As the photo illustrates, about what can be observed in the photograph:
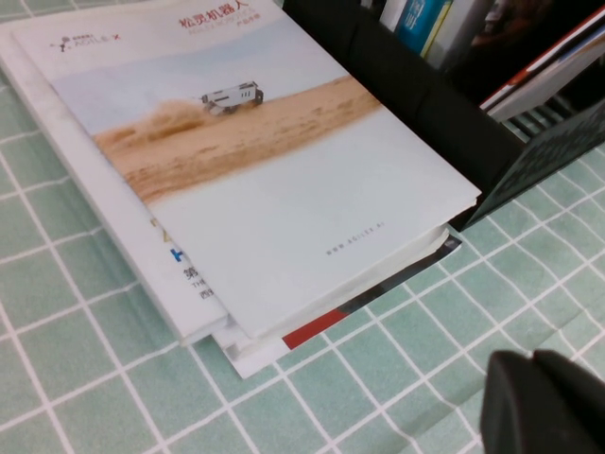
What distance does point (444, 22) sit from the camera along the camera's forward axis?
0.480 meters

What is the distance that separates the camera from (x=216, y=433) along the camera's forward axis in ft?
1.029

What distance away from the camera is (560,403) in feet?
0.298

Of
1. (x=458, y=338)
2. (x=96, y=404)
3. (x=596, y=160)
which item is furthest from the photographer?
(x=596, y=160)

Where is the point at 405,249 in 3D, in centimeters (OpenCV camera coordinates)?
(7.4, 1.0, 38.2)

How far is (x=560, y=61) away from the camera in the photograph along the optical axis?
1.315ft

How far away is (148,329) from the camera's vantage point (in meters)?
0.340

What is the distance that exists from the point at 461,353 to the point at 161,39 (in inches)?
12.74

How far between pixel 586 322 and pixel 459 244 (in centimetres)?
11.1

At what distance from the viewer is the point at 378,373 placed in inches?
14.19

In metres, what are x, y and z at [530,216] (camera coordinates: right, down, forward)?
(0.204, -0.015, 0.498)

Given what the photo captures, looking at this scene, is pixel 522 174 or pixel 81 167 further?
pixel 522 174

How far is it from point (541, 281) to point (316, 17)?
0.978ft

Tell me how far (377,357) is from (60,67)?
0.966 ft

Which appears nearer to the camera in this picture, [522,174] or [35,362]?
[35,362]

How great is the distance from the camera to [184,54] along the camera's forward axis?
0.443 m

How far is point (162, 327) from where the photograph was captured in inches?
13.50

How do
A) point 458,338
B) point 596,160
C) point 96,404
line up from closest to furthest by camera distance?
1. point 96,404
2. point 458,338
3. point 596,160

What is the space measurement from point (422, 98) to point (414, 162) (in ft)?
0.190

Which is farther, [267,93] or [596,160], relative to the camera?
[596,160]

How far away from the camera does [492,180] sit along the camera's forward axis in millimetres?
416

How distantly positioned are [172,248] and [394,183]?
167 mm

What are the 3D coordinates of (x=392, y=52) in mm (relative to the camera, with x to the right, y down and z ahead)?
(78, -146, 461)
